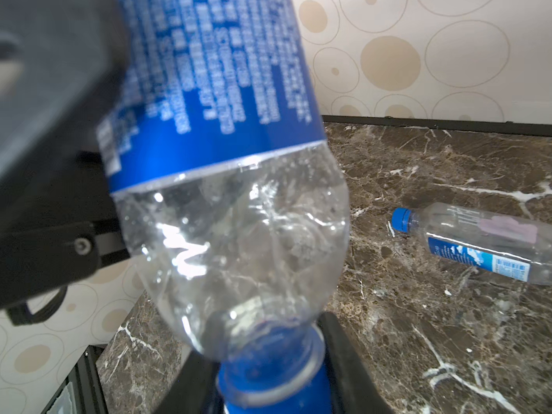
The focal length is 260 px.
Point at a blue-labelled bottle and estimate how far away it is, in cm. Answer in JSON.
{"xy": [515, 247], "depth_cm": 26.5}
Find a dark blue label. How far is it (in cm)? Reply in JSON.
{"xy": [494, 263], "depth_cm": 27.9}
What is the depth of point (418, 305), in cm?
32.9
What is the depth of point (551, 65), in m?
0.333
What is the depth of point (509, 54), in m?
0.351
